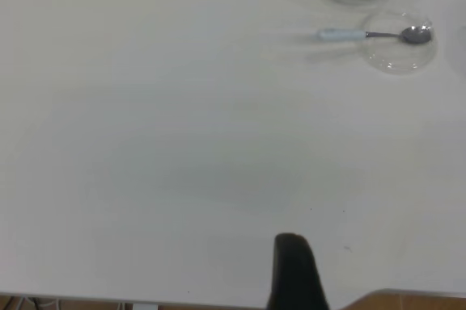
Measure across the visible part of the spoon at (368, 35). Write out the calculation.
Real size ≈ 12.7 cm
Edges: (317, 35), (431, 35)
Size in the image = 431 - 317 = 114 px
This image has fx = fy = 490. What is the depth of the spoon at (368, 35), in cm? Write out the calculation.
Distance = focal length * real size / size in the image = 490 * 12.7 / 114 = 54.6 cm
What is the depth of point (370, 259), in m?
0.46
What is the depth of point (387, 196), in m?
0.49
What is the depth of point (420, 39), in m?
0.56
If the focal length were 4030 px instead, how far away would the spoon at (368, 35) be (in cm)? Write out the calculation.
Distance = focal length * real size / size in the image = 4030 * 12.7 / 114 = 449.0 cm
